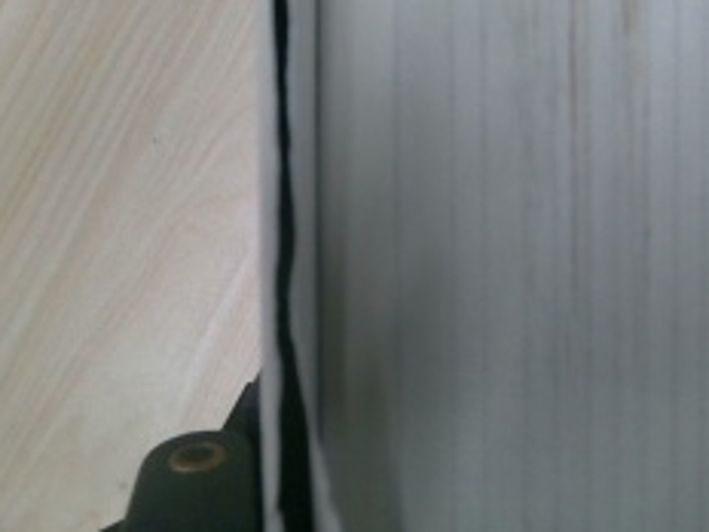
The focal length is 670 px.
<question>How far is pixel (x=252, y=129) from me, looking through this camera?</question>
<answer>Roughly 0.256m.</answer>
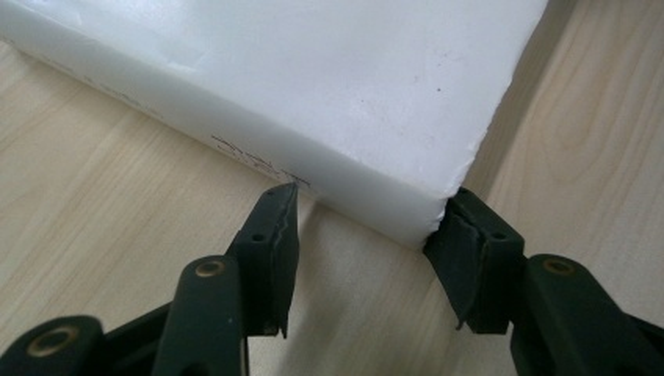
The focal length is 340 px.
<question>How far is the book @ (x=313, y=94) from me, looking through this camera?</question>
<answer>Roughly 0.086m.</answer>
